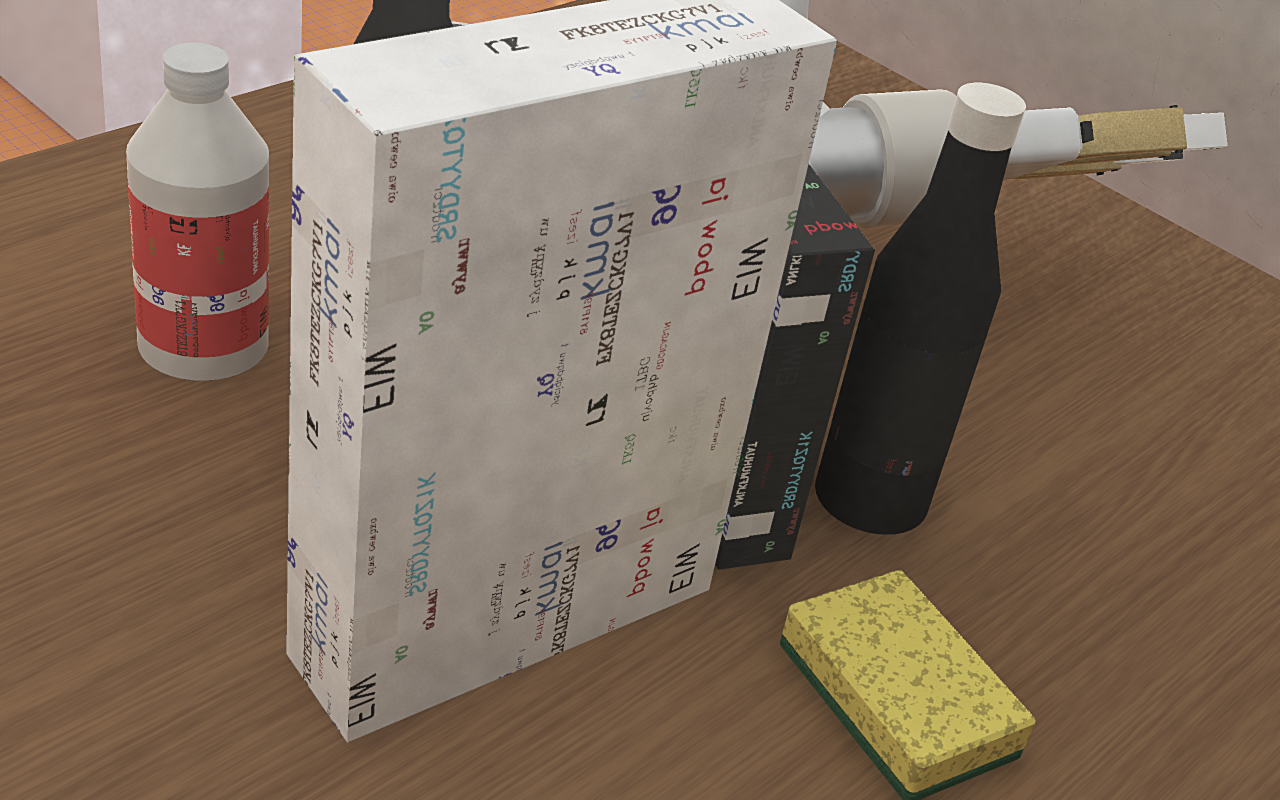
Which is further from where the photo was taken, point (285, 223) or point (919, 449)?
point (285, 223)

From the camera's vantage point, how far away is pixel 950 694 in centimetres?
71.6

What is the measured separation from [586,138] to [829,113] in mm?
365

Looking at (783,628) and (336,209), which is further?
(783,628)

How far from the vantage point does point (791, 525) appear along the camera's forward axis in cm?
79.1

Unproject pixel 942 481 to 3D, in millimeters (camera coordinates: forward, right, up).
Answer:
(873, 160, -43)

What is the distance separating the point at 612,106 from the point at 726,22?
7.3 cm

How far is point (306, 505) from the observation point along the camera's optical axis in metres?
0.64

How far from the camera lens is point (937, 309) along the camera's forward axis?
74.8 centimetres

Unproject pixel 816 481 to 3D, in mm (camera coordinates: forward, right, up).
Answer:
(852, 91, -42)

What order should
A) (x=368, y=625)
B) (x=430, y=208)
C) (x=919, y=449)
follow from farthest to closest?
1. (x=919, y=449)
2. (x=368, y=625)
3. (x=430, y=208)

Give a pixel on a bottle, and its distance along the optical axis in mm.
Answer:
[199,224], 794 mm

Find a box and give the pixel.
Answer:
(528, 329)

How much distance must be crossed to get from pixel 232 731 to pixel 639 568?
18.8 cm

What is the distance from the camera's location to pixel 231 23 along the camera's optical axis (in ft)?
8.82

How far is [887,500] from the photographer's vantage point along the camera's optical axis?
2.684 ft

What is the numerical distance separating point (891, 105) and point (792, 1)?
78 mm

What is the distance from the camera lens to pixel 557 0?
3.40 meters

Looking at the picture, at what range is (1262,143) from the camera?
1.14 metres
